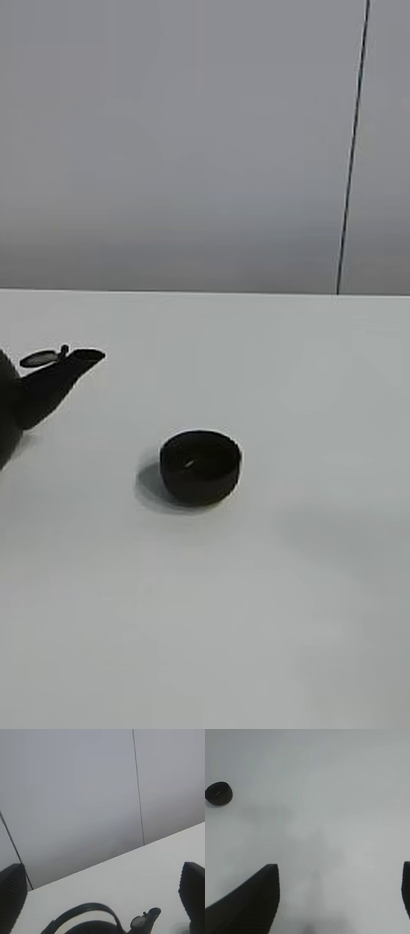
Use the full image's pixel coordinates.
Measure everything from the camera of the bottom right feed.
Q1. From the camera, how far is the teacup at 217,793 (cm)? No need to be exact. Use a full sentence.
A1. From the lens, the teacup at 217,793 is about 45 centimetres away.

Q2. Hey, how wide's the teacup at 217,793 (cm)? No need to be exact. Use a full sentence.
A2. To grasp the teacup at 217,793, the gripper must open about 4 centimetres.

